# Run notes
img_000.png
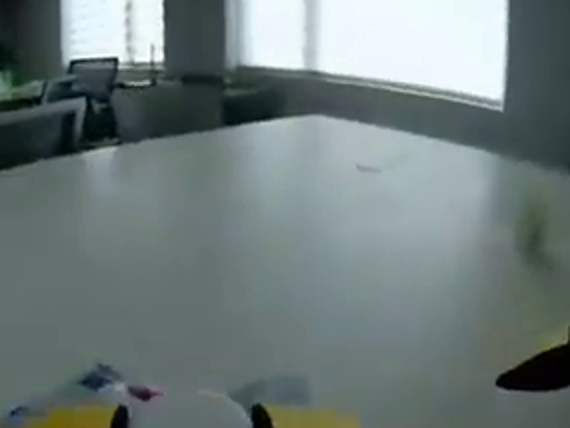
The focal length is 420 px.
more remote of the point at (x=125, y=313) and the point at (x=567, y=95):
point at (x=567, y=95)
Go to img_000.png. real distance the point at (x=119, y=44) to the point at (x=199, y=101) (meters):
2.20
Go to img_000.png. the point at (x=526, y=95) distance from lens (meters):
1.56
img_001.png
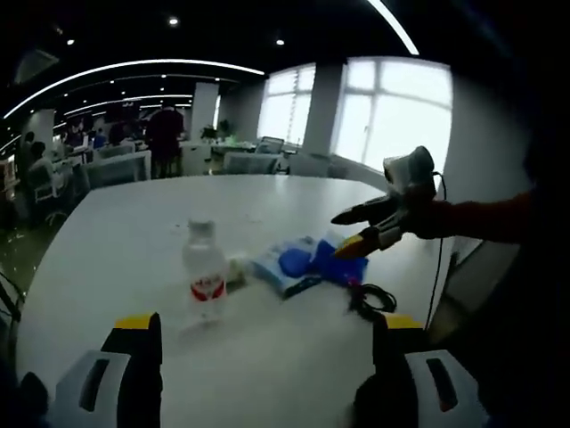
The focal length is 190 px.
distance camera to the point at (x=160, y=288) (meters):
0.30
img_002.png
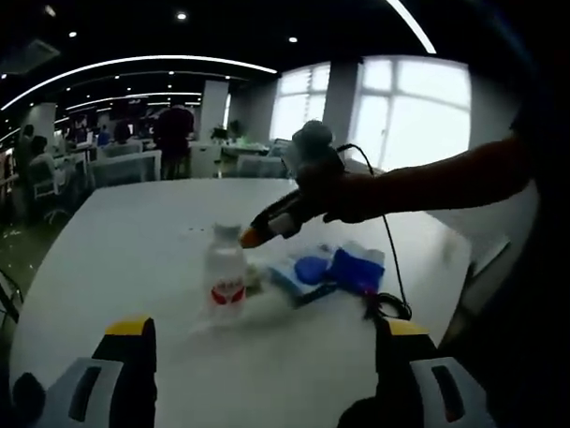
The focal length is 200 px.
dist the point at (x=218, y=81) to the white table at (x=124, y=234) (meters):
5.52
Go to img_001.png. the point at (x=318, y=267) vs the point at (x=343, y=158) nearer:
point at (x=318, y=267)
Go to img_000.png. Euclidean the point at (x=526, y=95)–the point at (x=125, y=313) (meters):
1.78
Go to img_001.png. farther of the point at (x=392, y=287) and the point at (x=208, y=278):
point at (x=392, y=287)
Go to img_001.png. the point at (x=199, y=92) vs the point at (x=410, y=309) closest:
point at (x=410, y=309)
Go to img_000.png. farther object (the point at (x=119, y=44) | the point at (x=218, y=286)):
point at (x=119, y=44)
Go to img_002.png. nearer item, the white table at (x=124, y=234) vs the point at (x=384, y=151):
white table at (x=124, y=234)
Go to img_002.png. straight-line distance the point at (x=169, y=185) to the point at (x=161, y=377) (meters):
0.84
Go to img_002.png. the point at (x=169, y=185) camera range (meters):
0.82
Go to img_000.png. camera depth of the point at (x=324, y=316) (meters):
0.42
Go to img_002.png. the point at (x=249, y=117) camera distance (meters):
5.05
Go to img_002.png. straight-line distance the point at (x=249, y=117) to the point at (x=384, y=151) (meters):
4.04
